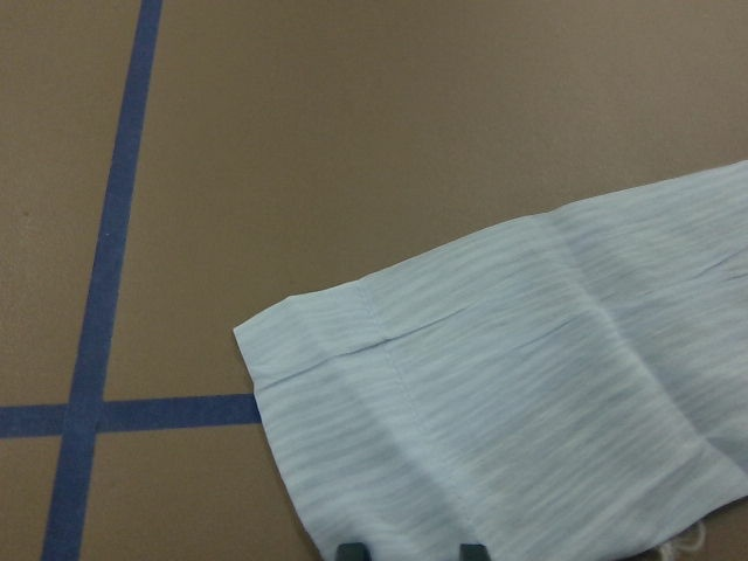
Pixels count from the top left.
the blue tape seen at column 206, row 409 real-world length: 4.7 centimetres
